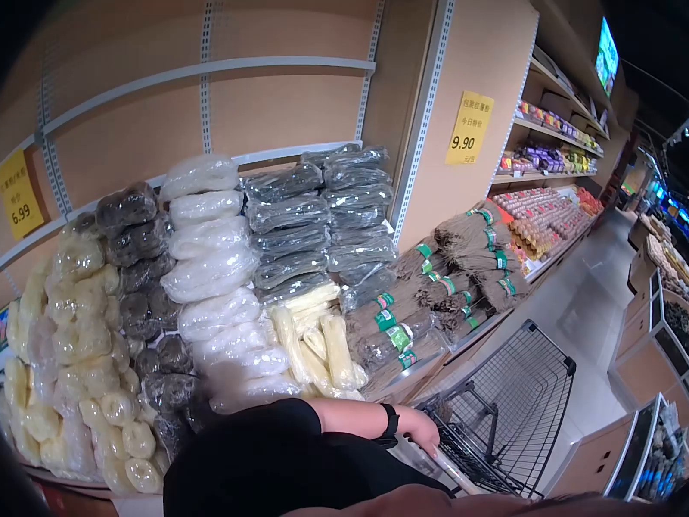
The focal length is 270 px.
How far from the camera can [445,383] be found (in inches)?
61.70

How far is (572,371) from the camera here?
756 millimetres

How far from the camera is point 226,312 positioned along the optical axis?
0.651 m

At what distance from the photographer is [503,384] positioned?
3.395ft

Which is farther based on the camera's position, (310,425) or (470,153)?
(470,153)

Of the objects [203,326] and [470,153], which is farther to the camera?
[470,153]

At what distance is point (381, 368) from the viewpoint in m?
0.798

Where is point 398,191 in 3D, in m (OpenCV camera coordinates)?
(0.194, -0.244, 0.929)

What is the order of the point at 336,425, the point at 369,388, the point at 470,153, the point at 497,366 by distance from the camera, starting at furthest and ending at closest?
the point at 497,366 → the point at 470,153 → the point at 369,388 → the point at 336,425

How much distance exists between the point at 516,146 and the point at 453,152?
1.352 metres

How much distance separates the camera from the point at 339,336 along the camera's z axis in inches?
29.17

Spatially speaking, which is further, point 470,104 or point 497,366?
point 497,366

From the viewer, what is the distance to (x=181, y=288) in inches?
22.56

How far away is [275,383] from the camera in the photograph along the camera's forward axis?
0.598 m

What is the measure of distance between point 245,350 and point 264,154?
633 millimetres

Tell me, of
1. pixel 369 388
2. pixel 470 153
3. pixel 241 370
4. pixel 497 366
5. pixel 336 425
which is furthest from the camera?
pixel 497 366

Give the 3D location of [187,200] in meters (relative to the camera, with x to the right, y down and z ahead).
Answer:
(-0.467, -0.168, 0.667)

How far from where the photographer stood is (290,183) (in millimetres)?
766

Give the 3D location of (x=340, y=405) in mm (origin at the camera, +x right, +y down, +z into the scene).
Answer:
(-11, 260, 416)

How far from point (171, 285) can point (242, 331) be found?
0.230 metres

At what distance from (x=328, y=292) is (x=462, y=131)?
2.458 feet

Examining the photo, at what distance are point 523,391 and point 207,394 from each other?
1.366 metres

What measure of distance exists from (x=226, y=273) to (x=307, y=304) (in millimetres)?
287
